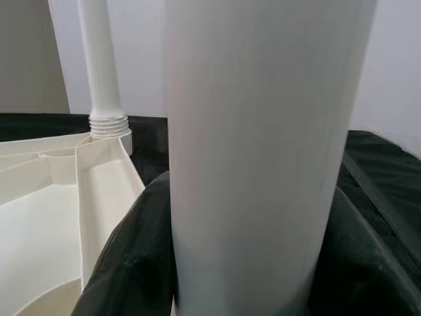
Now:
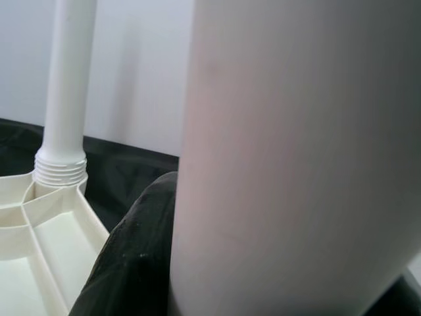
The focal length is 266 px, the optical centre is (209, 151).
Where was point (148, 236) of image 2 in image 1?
on the gripper
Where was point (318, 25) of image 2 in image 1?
out of view
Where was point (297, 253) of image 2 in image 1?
out of view
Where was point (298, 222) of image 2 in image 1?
out of view
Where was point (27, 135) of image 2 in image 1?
hidden
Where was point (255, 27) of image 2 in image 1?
out of view
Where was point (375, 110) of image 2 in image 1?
out of view
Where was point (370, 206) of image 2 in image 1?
out of view
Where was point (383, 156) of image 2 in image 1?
out of view
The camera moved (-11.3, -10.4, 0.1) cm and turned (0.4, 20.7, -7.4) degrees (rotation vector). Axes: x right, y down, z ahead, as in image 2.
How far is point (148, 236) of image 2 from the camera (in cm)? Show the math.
Match in image 1: it moves with the camera, so can't triangulate
Depth by eye ≈ 6.1 cm
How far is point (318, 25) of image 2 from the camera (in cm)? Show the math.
Match in image 1: out of view, so can't triangulate
Depth by eye ≈ 4.8 cm
